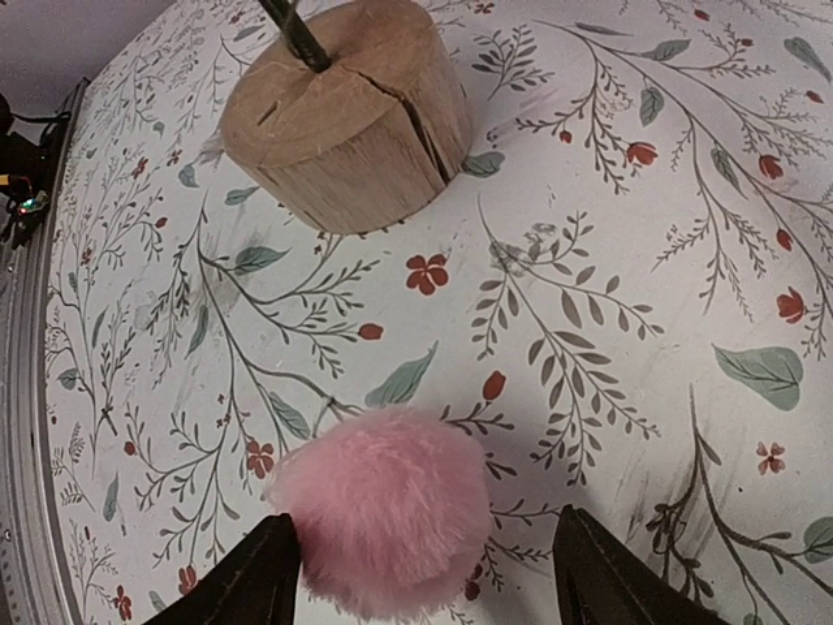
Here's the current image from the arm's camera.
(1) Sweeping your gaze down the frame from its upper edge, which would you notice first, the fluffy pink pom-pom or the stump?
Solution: the stump
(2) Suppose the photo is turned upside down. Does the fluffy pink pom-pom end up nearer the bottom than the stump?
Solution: no
